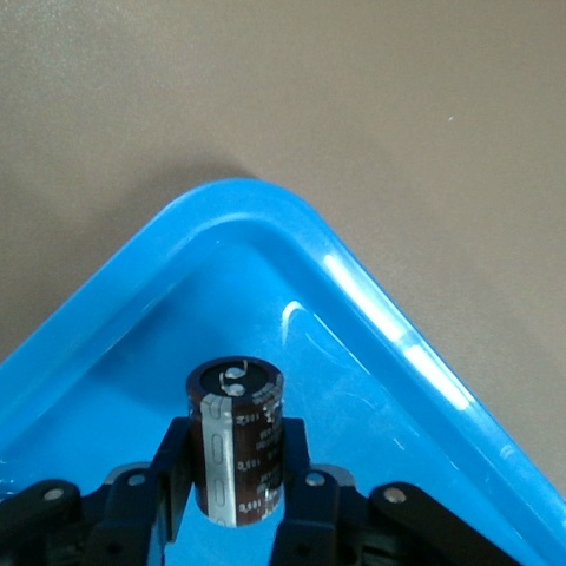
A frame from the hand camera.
1. Work out how far the capacitor is from the camera's viewpoint. Roughly is fine.
13 cm
2. Planning a pinch grasp: is the capacitor narrower than the 1.1 cm finger gap?
no
3. Longest visible extent of the capacitor? Roughly is fine.
5 cm
